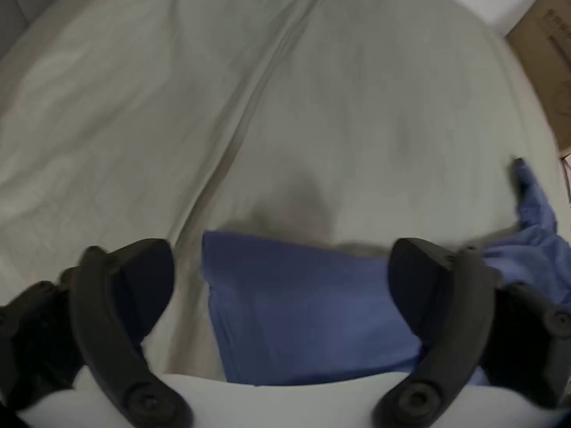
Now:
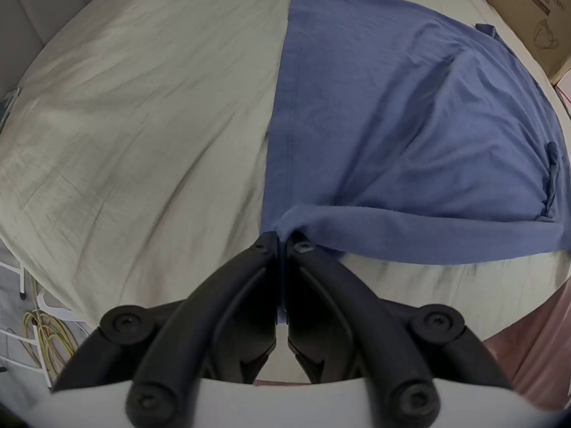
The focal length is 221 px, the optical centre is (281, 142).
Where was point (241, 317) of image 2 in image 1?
on the gripper
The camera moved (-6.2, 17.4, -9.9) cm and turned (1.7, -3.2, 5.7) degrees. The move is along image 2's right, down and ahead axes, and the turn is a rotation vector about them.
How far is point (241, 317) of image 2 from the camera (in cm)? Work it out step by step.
Match in image 1: it moves with the camera, so can't triangulate
Estimated depth ≈ 5.8 cm
